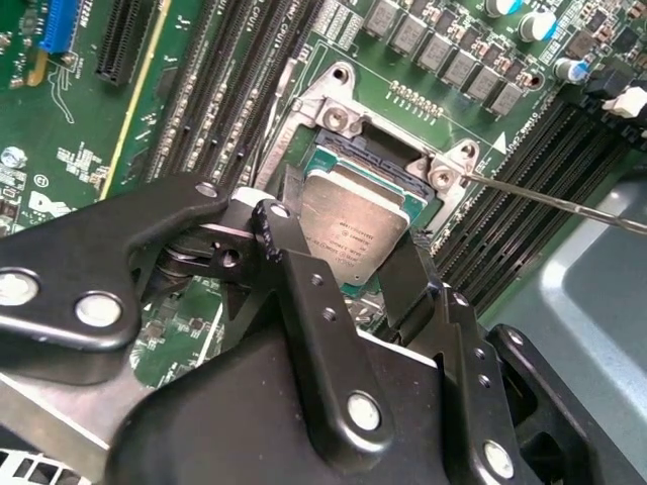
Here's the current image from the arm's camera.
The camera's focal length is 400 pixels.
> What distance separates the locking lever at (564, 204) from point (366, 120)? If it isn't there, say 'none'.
68 mm.
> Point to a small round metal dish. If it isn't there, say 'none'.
none
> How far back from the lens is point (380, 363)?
84 mm.
